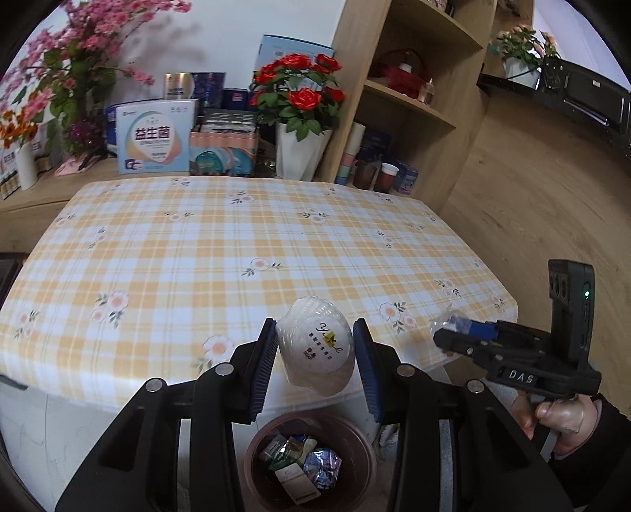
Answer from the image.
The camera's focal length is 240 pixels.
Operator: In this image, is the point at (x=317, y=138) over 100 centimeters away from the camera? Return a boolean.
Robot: false
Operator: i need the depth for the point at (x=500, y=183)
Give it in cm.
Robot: ~64.8 centimeters
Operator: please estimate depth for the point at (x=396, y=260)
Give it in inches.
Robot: ~20.0 inches
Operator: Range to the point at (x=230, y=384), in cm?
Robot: ~7.2 centimeters
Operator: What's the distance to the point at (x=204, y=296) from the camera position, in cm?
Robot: ~31.8 centimeters
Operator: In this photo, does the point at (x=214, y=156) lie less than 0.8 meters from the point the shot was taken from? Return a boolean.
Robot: true
